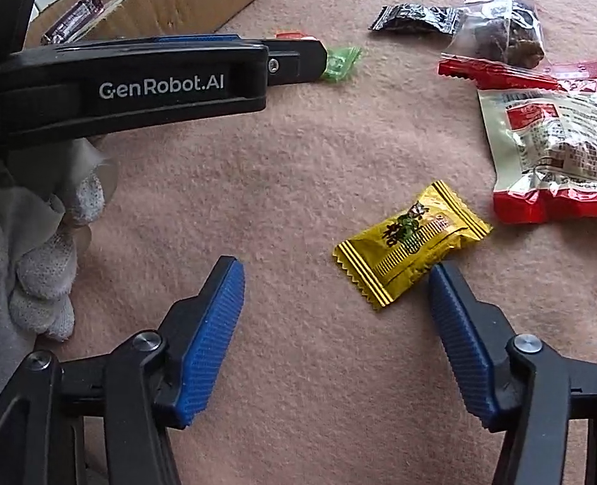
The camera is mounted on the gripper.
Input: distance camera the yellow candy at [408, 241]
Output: 0.121m
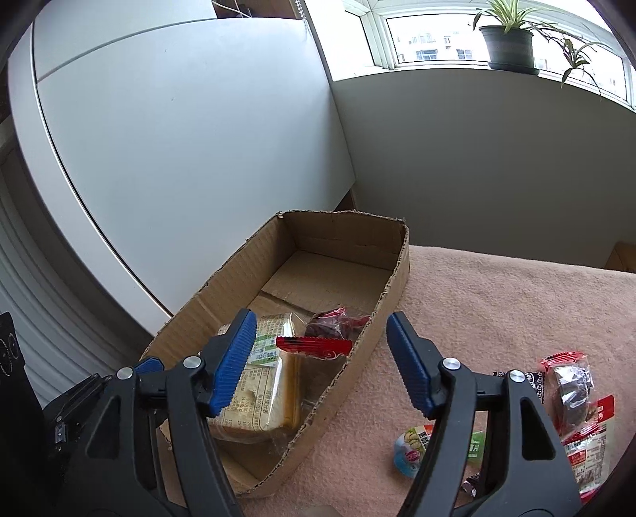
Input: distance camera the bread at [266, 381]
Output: 0.156m
